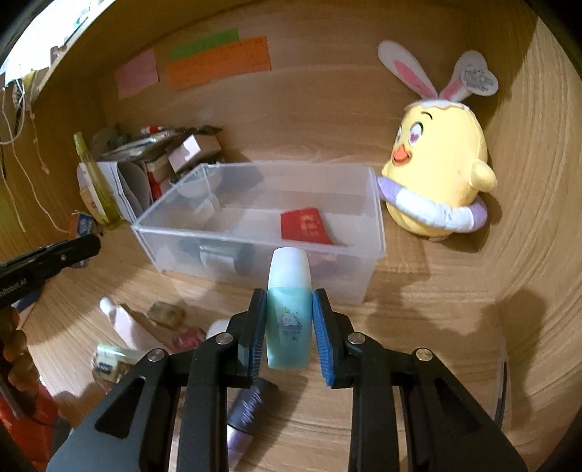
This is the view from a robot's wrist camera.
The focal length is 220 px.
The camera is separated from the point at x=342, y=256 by 16.4 cm.
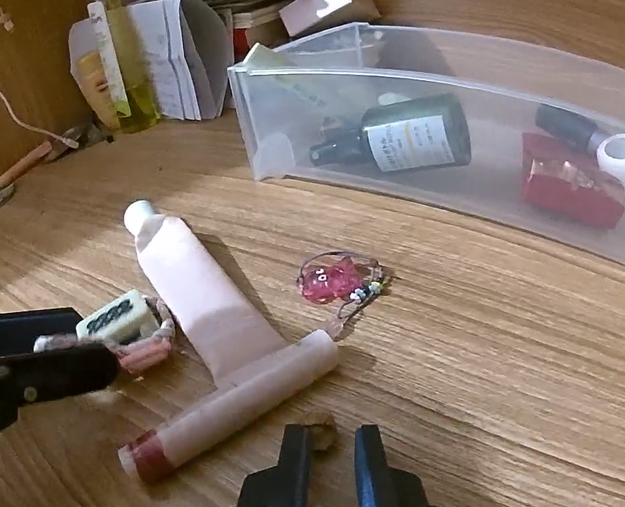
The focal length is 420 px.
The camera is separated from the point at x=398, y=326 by 16.0 cm.
